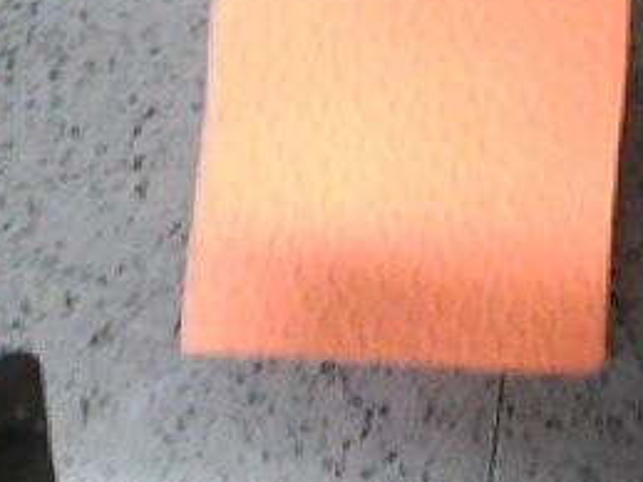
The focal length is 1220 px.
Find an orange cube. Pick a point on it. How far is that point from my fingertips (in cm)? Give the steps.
Where the fingertips would meet: pixel (467, 428), depth ≈ 11.7 cm
Orange cube: pixel (420, 90), depth ≈ 17.2 cm
Forward = object depth − fingertip depth = 17.2 − 11.7 = 5.5 cm
Right of the fingertips ≈ -0.5 cm
Down from the fingertips ≈ -3.2 cm
Total distance = √(forward² + right² + down²) = √(5.5² + (-0.5)² + (-3.2)²) = 6.4 cm
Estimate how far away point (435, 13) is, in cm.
17.4
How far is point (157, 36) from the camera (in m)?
0.239
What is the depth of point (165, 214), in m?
0.233
